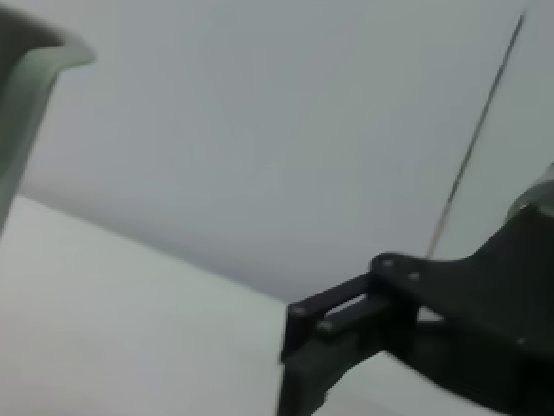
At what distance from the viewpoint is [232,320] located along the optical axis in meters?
0.72

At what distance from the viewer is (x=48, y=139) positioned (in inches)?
32.98

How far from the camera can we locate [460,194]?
0.80m

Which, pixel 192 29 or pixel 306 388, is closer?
pixel 306 388

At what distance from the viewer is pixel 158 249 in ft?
2.75

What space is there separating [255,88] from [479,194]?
17.3cm

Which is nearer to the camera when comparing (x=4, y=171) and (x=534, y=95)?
(x=4, y=171)

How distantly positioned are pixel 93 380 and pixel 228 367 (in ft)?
0.33

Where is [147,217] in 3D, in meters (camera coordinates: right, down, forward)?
(-0.094, 0.007, 0.837)

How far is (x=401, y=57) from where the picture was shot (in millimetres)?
793

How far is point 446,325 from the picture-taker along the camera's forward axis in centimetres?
38.8

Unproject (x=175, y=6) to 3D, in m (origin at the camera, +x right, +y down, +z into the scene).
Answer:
(-0.072, -0.142, 0.808)

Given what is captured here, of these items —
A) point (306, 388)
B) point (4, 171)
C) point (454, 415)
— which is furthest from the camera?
point (454, 415)

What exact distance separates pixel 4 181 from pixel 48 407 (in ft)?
0.91

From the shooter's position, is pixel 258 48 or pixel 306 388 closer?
pixel 306 388

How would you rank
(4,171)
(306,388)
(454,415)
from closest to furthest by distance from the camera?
(4,171) < (306,388) < (454,415)

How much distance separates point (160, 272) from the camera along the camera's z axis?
2.493 ft

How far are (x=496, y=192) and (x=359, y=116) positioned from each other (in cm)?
10.8

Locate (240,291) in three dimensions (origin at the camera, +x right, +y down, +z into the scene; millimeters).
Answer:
(-25, 56, 782)

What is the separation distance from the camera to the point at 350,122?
0.81m

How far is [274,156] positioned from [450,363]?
0.45m

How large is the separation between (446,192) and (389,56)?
0.340ft

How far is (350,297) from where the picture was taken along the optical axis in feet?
1.31
